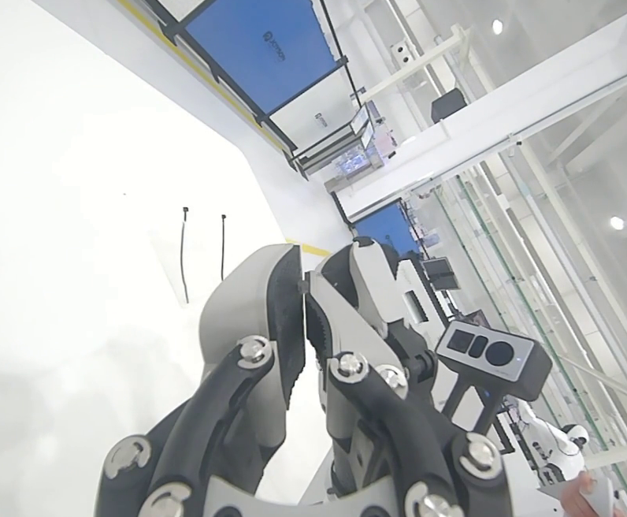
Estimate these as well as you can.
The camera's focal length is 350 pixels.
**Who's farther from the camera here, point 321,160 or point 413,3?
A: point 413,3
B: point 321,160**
A

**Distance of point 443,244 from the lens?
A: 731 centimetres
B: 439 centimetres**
B

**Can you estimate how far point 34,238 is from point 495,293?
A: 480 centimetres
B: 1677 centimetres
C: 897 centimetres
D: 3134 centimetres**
A

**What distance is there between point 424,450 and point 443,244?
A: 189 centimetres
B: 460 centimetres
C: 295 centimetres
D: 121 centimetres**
B

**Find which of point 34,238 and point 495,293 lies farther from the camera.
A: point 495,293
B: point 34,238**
A

